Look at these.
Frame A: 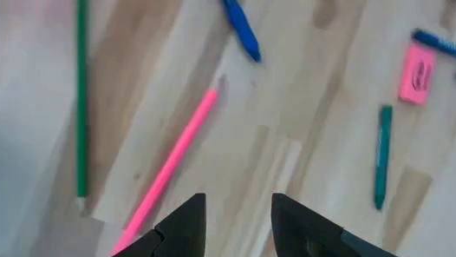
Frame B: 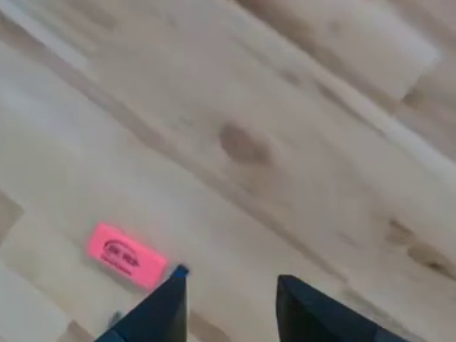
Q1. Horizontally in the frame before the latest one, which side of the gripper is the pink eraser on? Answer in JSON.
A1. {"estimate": "right"}

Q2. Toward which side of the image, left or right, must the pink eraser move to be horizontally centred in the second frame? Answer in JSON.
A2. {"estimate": "right"}

